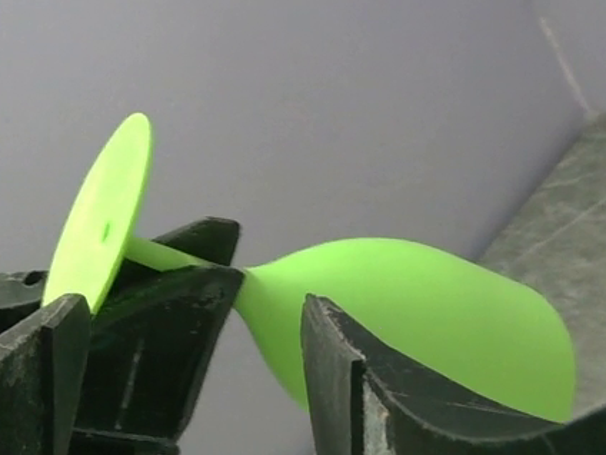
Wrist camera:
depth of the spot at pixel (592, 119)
88.3 centimetres.
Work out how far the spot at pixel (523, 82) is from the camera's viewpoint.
84.0 centimetres.
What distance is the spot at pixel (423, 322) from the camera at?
20.7 centimetres.
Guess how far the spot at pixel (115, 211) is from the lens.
17.3 centimetres.
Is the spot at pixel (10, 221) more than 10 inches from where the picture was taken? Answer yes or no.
Yes.
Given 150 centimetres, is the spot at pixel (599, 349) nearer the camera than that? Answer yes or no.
Yes.
